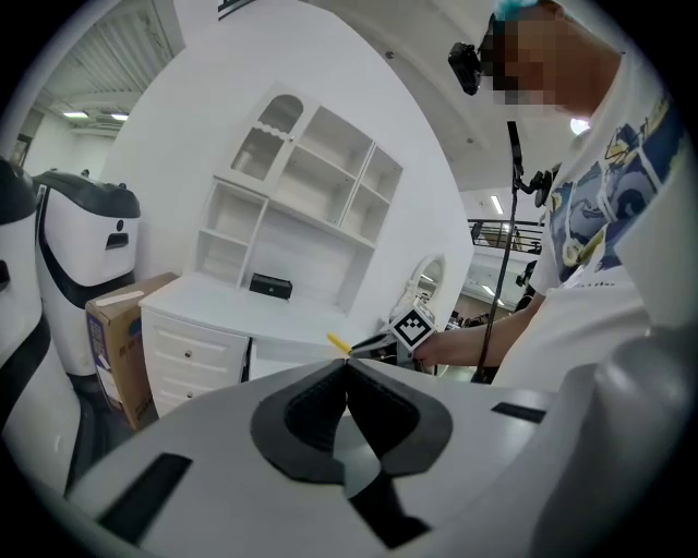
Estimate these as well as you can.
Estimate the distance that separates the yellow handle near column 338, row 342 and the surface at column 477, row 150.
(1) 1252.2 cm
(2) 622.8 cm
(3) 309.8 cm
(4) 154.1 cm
2
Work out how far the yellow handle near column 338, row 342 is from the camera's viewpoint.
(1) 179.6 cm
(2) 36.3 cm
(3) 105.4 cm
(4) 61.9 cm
2
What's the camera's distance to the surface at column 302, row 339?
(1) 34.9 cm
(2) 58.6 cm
2
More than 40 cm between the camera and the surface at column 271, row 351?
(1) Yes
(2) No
1
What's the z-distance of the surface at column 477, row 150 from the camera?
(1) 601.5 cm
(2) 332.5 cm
2
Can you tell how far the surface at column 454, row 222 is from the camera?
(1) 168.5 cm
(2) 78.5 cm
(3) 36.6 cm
1
